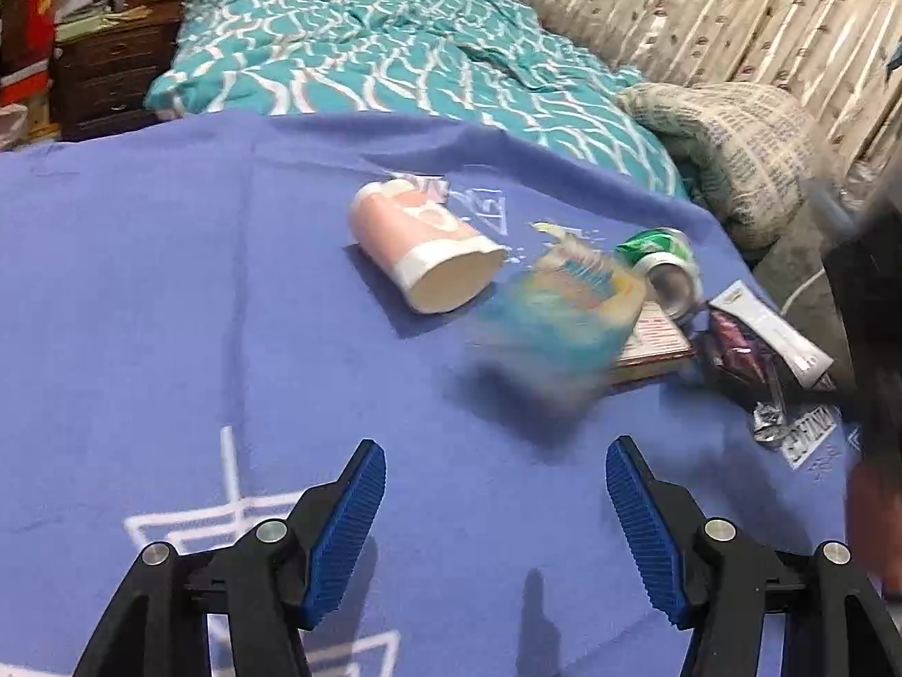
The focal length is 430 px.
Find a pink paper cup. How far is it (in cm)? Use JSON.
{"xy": [427, 256], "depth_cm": 21.6}
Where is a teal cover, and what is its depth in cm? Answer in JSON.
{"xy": [385, 44], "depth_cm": 72.9}
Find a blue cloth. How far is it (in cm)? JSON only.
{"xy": [162, 329], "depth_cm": 16.6}
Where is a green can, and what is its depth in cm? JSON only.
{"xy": [663, 267], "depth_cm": 32.3}
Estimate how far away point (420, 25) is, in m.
0.970
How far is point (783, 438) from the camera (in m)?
0.314
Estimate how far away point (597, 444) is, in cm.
23.3
